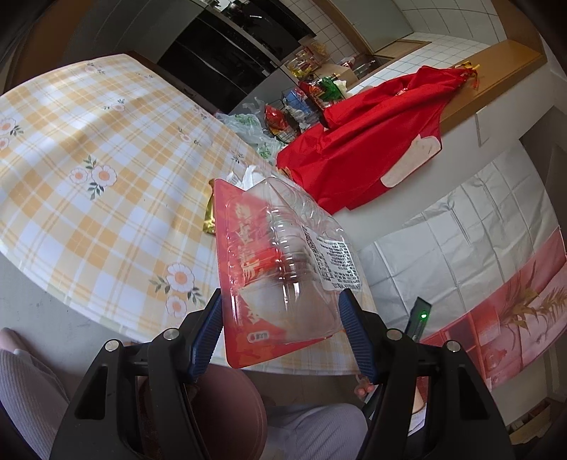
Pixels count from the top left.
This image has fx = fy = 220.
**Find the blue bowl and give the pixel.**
blue bowl not visible

